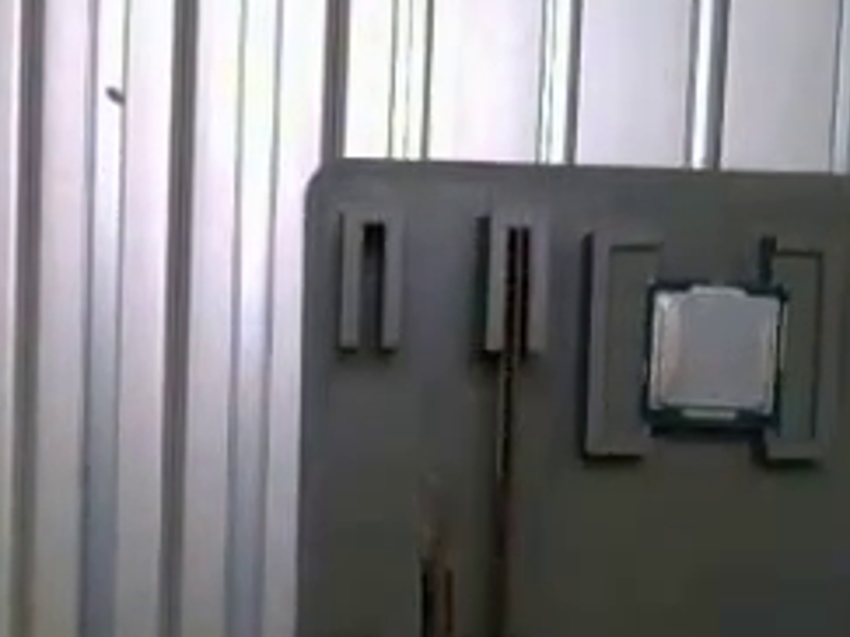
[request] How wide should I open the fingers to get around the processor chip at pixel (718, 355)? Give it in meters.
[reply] 0.032 meters.
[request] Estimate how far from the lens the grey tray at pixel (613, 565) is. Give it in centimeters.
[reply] 36.4 centimeters.
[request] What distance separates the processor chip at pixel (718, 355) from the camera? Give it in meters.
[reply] 0.350 meters.
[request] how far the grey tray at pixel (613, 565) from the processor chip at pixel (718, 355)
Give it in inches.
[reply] 2.4 inches.
